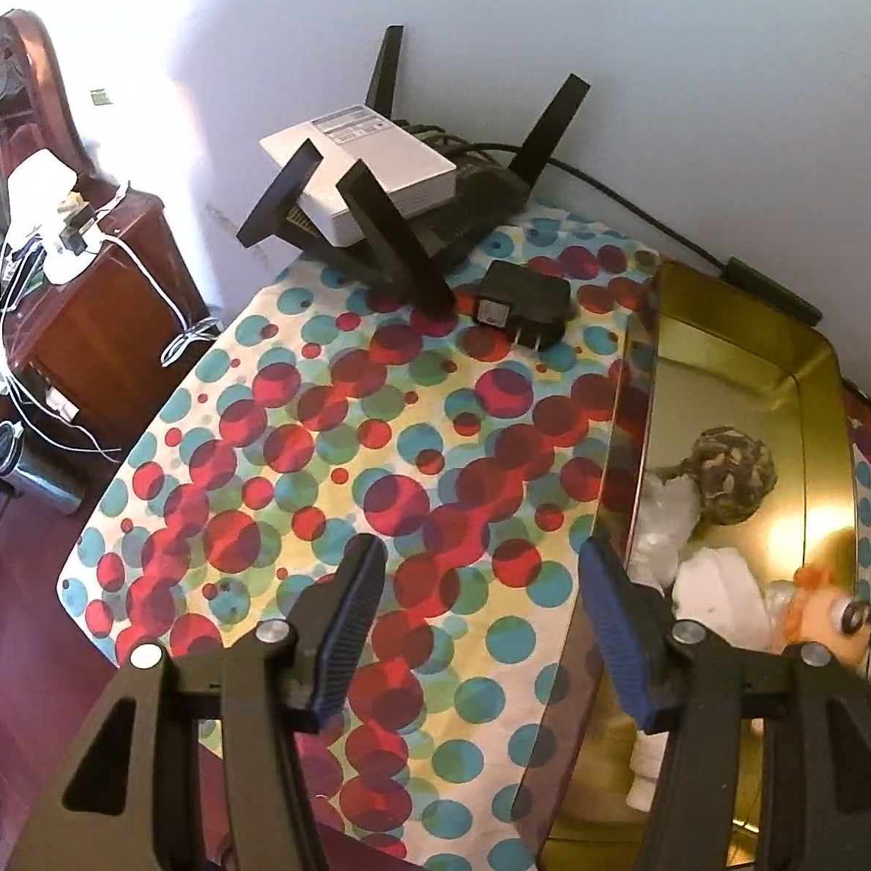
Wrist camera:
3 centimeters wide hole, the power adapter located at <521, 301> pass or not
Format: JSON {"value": false}
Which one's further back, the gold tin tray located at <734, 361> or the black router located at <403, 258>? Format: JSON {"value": "gold tin tray"}
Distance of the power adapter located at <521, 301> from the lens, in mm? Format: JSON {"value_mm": 257}
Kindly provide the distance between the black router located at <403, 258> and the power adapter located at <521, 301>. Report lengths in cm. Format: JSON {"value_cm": 8.0}
